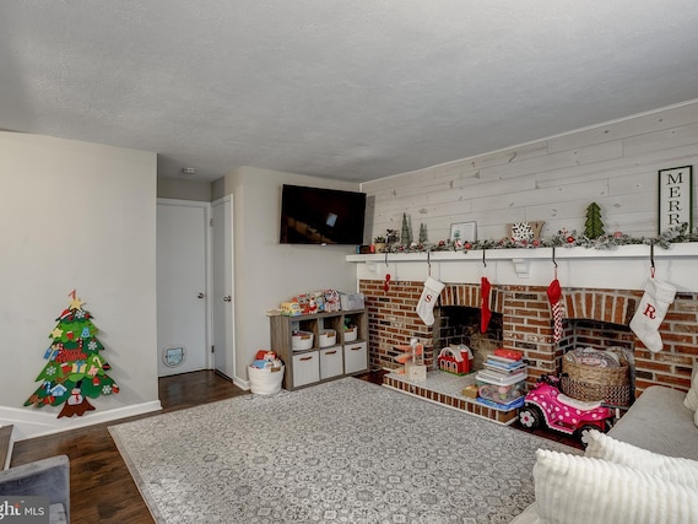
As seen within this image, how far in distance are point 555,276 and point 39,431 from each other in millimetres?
4134

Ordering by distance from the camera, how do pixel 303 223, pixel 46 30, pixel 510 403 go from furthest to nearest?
1. pixel 303 223
2. pixel 510 403
3. pixel 46 30

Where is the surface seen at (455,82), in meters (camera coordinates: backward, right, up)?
(-2.23, 0.61, 1.01)

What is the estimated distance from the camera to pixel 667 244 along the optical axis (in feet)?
7.96

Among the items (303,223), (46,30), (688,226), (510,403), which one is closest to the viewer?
(46,30)

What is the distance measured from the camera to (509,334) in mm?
3385

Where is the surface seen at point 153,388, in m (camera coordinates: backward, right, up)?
(-3.55, -1.73, -1.12)

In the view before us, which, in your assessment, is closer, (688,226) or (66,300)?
(688,226)

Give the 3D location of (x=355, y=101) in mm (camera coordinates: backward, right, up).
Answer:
(-2465, 39, 999)

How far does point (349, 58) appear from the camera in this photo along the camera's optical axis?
1.96 m

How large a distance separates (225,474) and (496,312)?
2.53 metres

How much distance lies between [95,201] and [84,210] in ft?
0.35

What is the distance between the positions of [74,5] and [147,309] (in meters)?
2.53

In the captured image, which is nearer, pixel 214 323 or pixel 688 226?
pixel 688 226

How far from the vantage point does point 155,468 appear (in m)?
2.49

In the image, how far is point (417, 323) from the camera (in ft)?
13.7

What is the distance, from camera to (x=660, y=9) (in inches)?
62.4

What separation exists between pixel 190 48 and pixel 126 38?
262mm

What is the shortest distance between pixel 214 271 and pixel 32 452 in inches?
95.7

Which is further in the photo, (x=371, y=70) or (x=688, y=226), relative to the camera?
(x=688, y=226)

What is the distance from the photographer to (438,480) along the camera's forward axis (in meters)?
2.26

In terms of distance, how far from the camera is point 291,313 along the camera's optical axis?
402 cm

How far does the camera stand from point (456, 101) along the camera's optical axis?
2487mm
